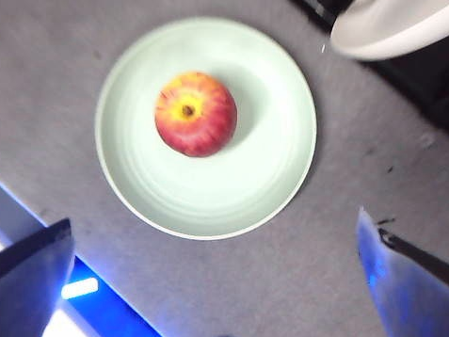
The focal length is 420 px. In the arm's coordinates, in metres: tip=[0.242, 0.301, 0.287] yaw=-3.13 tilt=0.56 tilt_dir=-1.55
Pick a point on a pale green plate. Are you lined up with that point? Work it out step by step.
Pale green plate: pixel (221, 195)
Going straight down, the gripper lands at: (218, 230)
Gap right in the picture ≈ 0.002 m
Gap up in the picture ≈ 0.032 m
Picture right, in the arm's axes = (cos(yaw), sin(yaw)) = (cos(-3.13), sin(-3.13)) = (-1.000, -0.012)
Picture up, in the arm's axes = (-sin(yaw), cos(yaw)) = (0.012, -1.000)
Move = gap right * picture right + gap up * picture up = 0.002 * (-1.000, -0.012) + 0.032 * (0.012, -1.000) = (-0.002, -0.032) m
New position = tip + move = (0.242, 0.301) + (-0.002, -0.032) = (0.240, 0.269) m
Length of the move = sqrt((-0.002)^2 + (-0.032)^2) = 0.032 m
Lined up (within 0.02 m)? 0.032 >= 0.02, so no
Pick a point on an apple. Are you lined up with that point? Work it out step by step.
Apple: pixel (196, 108)
Going straight down, the gripper lands at: (218, 230)
Gap right in the picture ≈ -0.019 m
Gap up in the picture ≈ 0.096 m
Picture right, in the arm's axes = (cos(yaw), sin(yaw)) = (cos(-3.13), sin(-3.13)) = (-1.000, -0.012)
Picture up, in the arm's axes = (-sin(yaw), cos(yaw)) = (0.012, -1.000)
Move = gap right * picture right + gap up * picture up = -0.019 * (-1.000, -0.012) + 0.096 * (0.012, -1.000) = (0.020, -0.096) m
New position = tip + move = (0.242, 0.301) + (0.020, -0.096) = (0.262, 0.205) m
Length of the move = sqrt(0.020^2 + (-0.096)^2) = 0.098 m
Lined up (within 0.02 m)? 0.098 >= 0.02, so no
